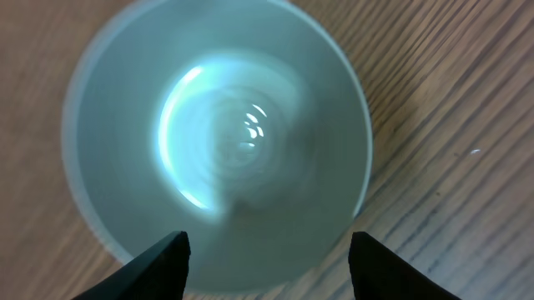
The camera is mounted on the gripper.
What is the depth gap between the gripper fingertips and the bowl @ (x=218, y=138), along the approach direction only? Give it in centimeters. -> 6.6 centimeters from the fingertips.
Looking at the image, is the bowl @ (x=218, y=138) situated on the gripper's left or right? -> I'm going with left.
